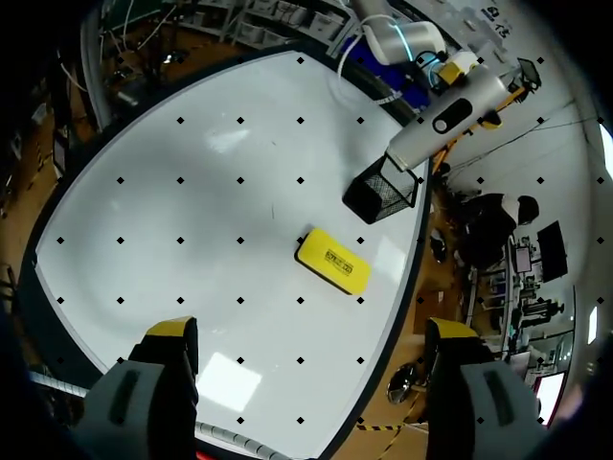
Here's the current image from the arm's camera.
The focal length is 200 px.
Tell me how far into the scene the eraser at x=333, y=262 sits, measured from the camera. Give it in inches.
10.6

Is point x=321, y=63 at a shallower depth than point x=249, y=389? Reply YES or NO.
NO

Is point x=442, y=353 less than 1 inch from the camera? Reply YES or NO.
NO

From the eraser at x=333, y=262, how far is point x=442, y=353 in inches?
8.4

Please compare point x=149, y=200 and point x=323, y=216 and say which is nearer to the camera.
point x=149, y=200

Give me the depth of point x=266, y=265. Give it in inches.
10.0

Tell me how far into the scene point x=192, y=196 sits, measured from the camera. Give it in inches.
9.2

